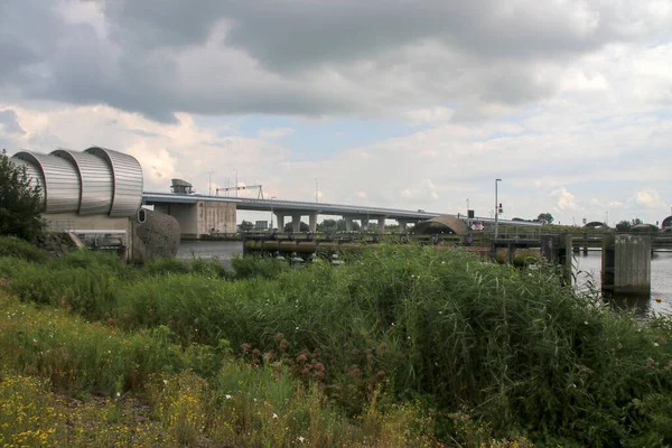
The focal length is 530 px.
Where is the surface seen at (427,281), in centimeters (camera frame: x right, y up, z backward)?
(129, -81, -746)

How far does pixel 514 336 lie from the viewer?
253 inches

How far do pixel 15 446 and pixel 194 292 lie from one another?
6810mm

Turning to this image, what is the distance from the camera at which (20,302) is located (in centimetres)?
1112

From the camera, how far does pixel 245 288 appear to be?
1148cm

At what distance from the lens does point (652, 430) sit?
565 centimetres

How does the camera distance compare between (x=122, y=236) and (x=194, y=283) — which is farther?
(x=122, y=236)

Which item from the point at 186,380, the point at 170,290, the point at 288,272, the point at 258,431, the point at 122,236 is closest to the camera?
the point at 258,431

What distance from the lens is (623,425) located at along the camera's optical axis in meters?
5.91

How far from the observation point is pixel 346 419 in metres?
5.38

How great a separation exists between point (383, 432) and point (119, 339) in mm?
3921

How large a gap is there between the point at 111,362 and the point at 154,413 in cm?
141

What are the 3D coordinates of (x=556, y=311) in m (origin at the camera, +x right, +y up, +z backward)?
(2.76, -1.10, -6.62)

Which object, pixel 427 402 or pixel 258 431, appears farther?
pixel 427 402

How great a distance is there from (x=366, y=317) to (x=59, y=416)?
4623mm

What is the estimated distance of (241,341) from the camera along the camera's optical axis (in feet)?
28.7

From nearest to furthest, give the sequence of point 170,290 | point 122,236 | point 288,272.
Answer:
point 170,290, point 288,272, point 122,236

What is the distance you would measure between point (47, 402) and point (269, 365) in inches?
107

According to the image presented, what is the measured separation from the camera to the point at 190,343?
27.5 ft

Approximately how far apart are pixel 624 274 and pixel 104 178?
56775 millimetres

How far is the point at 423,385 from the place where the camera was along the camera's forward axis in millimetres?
6578

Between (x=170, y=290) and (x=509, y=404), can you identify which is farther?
(x=170, y=290)

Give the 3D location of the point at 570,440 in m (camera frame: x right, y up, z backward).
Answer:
(2.58, -2.39, -5.81)
